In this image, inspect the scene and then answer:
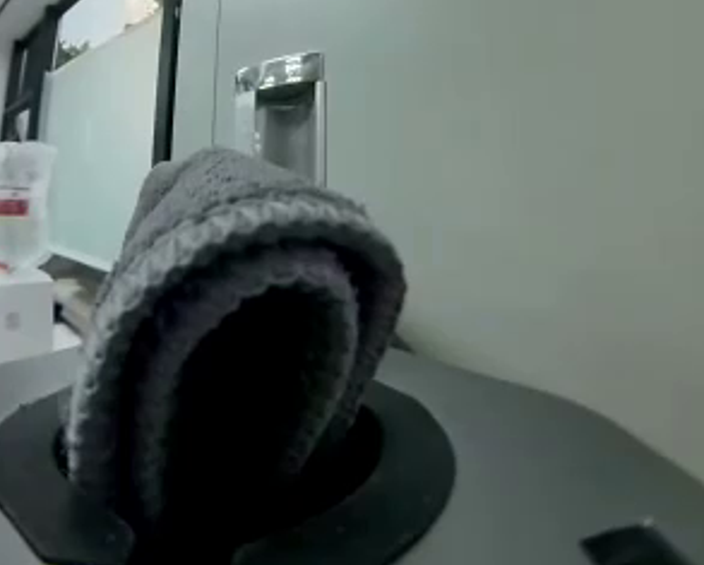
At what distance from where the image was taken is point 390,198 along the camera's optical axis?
0.112 m

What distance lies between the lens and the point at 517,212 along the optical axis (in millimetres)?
99

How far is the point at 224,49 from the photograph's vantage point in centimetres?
12.7

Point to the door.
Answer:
(618, 63)

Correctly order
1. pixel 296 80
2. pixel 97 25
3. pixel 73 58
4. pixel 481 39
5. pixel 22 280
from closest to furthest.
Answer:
pixel 481 39
pixel 296 80
pixel 22 280
pixel 97 25
pixel 73 58

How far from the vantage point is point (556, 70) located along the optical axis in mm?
86

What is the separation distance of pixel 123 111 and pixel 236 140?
164.7 centimetres

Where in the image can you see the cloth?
(224, 289)

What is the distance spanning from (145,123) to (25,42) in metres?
2.542

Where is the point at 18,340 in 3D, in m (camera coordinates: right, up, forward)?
(-1.073, -0.297, 0.948)

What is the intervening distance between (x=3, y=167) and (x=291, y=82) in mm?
1311

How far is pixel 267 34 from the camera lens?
0.117 metres

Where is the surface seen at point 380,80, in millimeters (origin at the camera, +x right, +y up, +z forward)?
(12, 61, 105)

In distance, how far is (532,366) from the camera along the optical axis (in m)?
0.105

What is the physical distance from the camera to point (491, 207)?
10.2 centimetres

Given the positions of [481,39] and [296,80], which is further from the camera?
[296,80]

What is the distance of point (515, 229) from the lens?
0.100m

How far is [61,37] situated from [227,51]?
9.421 feet

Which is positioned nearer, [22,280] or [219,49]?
[219,49]
